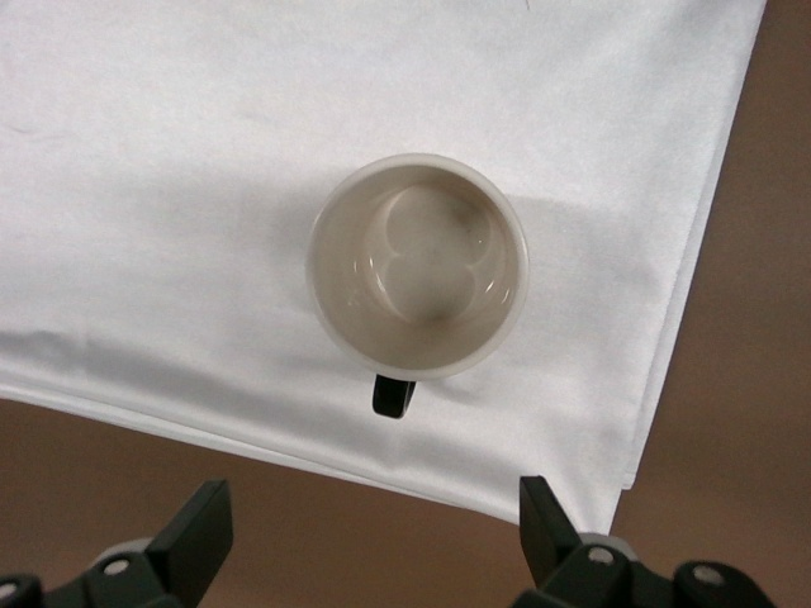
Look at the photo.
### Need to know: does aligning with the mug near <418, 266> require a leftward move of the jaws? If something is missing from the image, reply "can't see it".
no

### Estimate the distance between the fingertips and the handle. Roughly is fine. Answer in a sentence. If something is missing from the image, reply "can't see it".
The fingertips are 85 mm from the handle.

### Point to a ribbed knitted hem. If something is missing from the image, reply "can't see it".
can't see it

